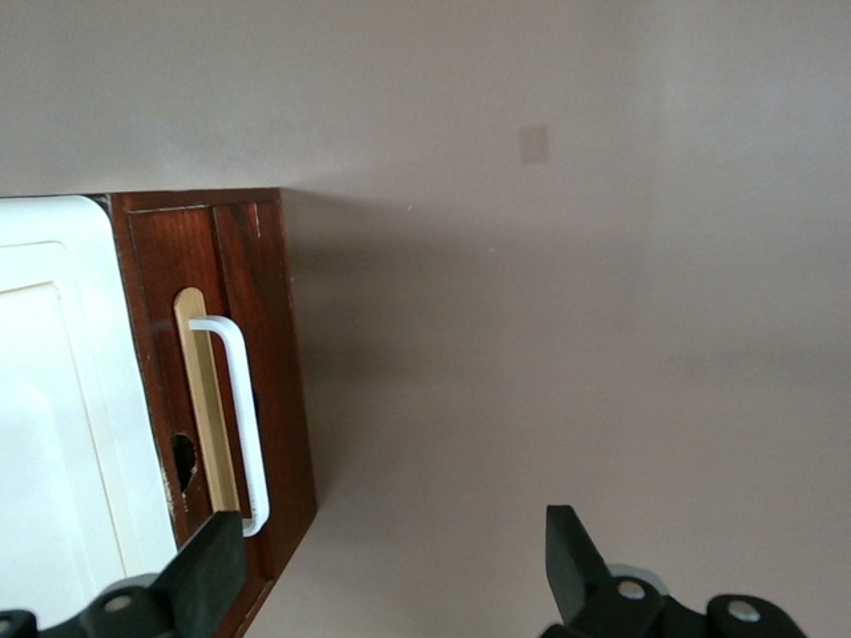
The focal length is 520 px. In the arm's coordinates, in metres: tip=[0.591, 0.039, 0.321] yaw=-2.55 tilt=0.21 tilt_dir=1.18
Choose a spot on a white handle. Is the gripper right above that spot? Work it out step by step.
White handle: at (222, 326)
Where the gripper would land: (476, 285)
Offset right in the image ≈ -0.155 m
Offset up in the image ≈ 0.003 m
Image right, in the arm's axes = (cos(yaw), sin(yaw)) = (cos(-2.55), sin(-2.55)) = (-0.830, -0.558)
Image up, in the arm's axes = (-sin(yaw), cos(yaw)) = (0.558, -0.830)
Move = offset right · image right + offset up · image up = -0.155 · (-0.830, -0.558) + 0.003 · (0.558, -0.830) = (0.130, 0.084) m
Goal = tip + move = (0.591, 0.039) + (0.130, 0.084) = (0.721, 0.123) m
Length of the move = √(0.130² + 0.084²) = 0.155 m
Lined up (within 0.02 m)? 0.155 ≥ 0.02, so no
